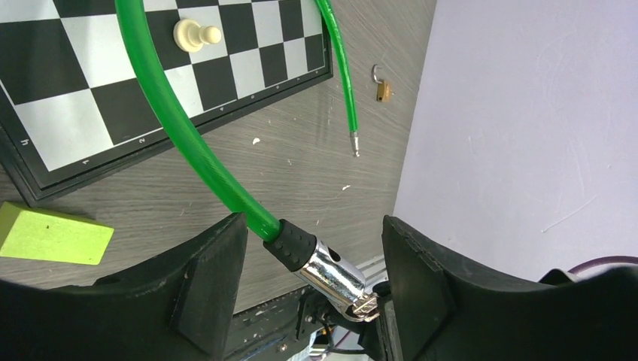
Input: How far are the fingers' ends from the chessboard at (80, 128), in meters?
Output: approximately 0.144 m
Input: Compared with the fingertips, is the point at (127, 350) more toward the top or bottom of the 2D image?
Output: bottom
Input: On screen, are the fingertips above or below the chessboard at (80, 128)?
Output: below
